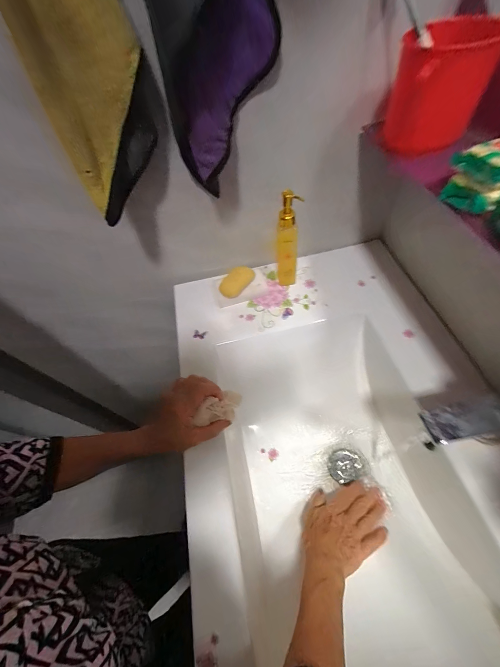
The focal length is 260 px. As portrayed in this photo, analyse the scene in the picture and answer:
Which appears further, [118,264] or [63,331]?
[63,331]

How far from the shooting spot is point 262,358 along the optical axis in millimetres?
514

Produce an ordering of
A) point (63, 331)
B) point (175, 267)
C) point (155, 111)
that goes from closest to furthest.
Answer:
1. point (155, 111)
2. point (175, 267)
3. point (63, 331)

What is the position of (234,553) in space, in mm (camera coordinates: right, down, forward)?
(-20, 277, 331)

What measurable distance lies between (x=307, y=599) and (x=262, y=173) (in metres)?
0.585

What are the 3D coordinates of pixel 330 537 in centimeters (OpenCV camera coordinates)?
(10.9, 27.6, 35.6)

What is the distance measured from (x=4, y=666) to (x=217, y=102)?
521 millimetres

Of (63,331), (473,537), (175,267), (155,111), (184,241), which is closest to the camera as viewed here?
(155,111)

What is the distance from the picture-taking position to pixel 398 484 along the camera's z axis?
44.1 centimetres

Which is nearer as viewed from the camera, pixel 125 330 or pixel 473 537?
pixel 473 537

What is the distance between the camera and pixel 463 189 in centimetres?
26.4

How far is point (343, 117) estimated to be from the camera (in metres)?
0.396

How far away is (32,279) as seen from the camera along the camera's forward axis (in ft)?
1.749

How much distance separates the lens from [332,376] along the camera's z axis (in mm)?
518

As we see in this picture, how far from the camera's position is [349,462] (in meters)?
0.476

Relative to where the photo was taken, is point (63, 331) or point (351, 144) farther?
point (63, 331)

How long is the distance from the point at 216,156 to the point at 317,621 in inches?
21.55

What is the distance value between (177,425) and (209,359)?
0.501ft

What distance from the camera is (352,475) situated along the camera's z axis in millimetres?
464

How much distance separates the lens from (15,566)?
23.0 cm

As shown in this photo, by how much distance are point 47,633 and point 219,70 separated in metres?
0.521

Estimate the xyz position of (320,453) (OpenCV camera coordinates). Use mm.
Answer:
(130, 223, 490)

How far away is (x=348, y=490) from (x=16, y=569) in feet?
1.402
